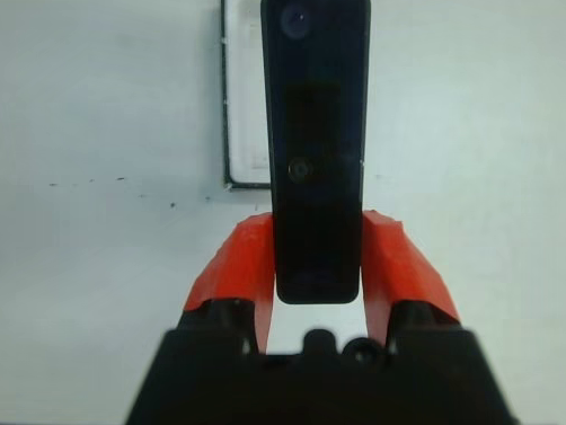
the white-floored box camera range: 19.2cm
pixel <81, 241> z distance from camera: 20.1cm
